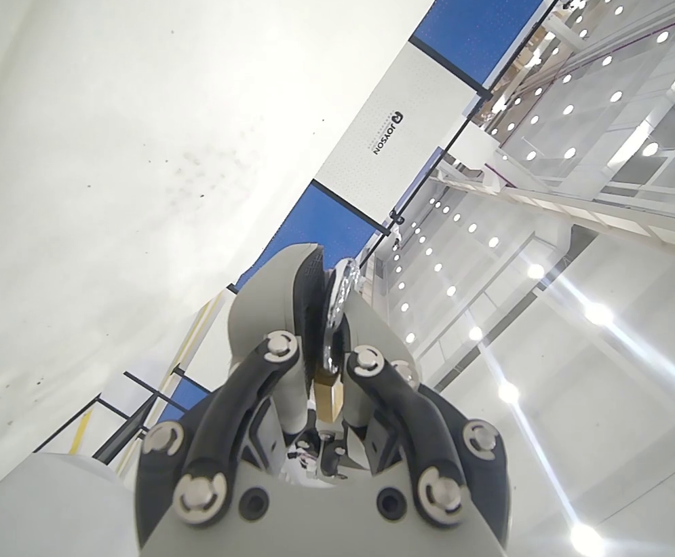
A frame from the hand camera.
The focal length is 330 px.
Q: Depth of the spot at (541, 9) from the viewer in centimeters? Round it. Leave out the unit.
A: 243
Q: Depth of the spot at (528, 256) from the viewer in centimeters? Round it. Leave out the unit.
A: 928
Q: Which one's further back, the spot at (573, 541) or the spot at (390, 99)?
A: spot at (573, 541)
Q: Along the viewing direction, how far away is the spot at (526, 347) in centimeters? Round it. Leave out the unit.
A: 847
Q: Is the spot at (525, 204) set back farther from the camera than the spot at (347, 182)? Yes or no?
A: Yes
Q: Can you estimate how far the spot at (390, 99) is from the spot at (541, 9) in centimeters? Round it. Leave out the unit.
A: 132
